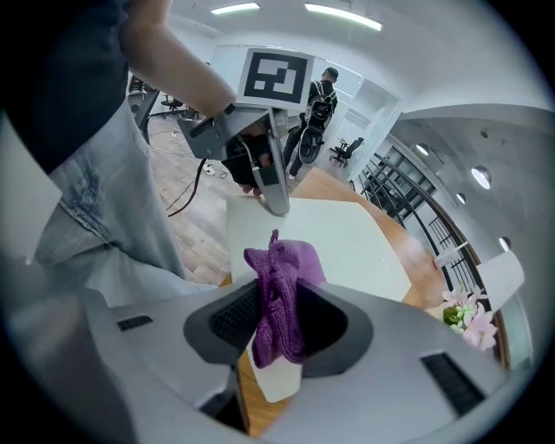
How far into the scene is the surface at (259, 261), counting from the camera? 11.4 centimetres
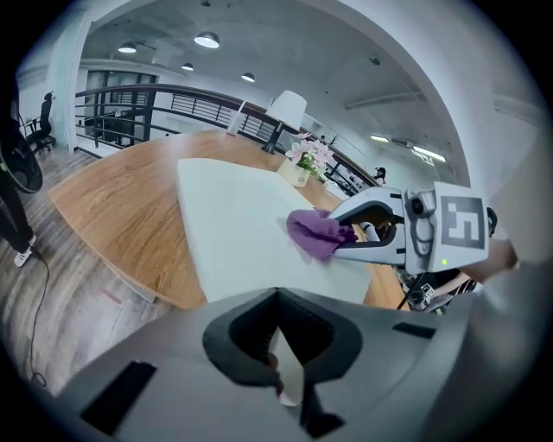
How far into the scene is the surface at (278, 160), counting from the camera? 69.3 centimetres
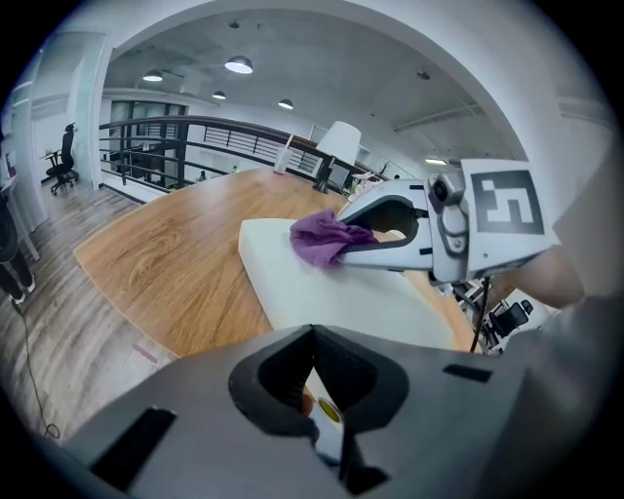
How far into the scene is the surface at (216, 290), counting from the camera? 16.6 centimetres
